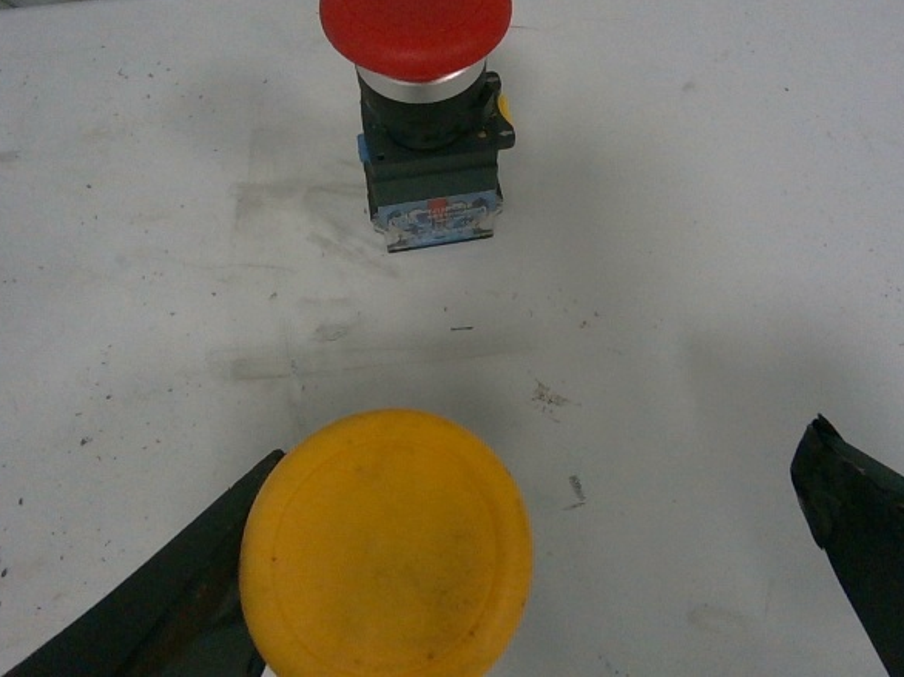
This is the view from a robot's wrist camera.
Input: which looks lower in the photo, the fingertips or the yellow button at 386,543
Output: The yellow button at 386,543
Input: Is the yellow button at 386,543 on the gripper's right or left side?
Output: left
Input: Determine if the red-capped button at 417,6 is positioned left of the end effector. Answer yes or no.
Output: Yes
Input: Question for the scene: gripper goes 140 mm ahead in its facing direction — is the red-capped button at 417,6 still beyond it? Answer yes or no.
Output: No
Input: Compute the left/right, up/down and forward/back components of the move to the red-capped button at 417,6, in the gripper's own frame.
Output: 19 mm left, 62 mm up, 60 mm forward
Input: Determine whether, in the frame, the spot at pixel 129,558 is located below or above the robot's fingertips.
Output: Below
